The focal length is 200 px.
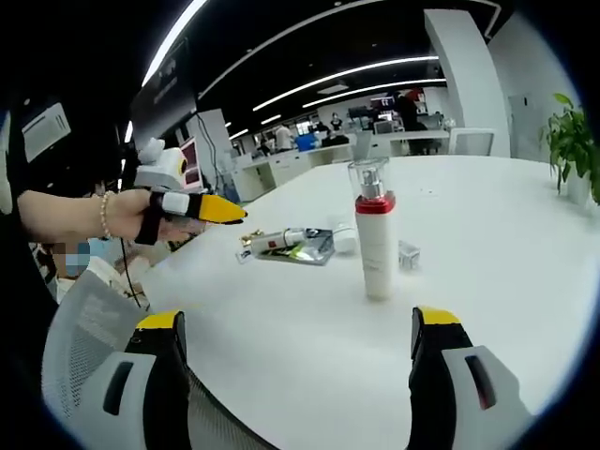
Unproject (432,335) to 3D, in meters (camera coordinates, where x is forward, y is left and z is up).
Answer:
(0.064, -0.061, -0.050)

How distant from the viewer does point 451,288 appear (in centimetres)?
19.1

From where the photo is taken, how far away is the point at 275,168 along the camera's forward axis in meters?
3.101

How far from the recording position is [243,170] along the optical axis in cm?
373.2

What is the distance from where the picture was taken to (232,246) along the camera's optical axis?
0.509 meters

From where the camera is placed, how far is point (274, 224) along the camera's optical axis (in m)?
0.565

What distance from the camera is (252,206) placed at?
2.671 ft

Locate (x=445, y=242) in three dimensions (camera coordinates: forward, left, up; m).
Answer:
(0.269, -0.253, -0.029)

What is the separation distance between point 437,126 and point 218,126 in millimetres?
4879

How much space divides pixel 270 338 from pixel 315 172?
0.998 metres

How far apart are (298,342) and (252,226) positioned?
1.444 feet

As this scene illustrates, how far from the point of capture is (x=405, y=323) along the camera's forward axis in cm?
17.9

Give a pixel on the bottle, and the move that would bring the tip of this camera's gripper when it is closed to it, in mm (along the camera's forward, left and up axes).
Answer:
[375, 246], offset (66, -69, 34)

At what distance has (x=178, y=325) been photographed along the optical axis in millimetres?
84

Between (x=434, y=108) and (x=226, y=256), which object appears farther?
(x=434, y=108)

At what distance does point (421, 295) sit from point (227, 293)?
31.0 cm

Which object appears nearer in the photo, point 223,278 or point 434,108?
point 223,278

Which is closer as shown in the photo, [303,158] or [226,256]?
[226,256]
